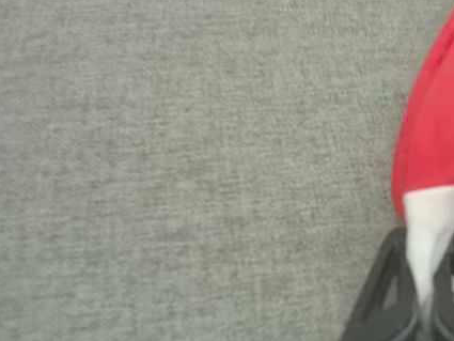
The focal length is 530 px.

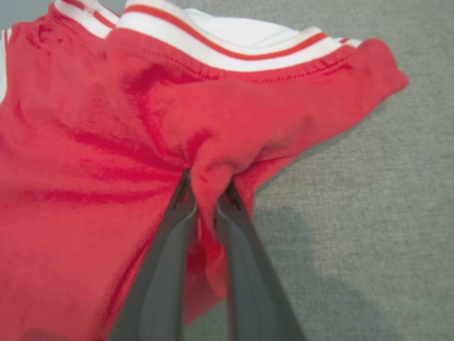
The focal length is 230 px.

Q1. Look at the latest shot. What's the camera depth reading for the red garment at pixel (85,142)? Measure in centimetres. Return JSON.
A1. {"answer_cm": 11.1}

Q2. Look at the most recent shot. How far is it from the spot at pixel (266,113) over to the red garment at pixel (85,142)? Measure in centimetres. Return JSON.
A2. {"answer_cm": 9.0}

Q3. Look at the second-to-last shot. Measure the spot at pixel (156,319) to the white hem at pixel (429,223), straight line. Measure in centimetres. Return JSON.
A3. {"answer_cm": 5.3}

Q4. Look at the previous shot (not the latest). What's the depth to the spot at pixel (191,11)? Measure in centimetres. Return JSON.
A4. {"answer_cm": 15.4}

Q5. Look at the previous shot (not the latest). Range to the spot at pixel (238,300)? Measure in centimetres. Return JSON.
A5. {"answer_cm": 10.2}

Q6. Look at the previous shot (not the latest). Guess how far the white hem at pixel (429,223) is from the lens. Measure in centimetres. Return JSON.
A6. {"answer_cm": 9.0}

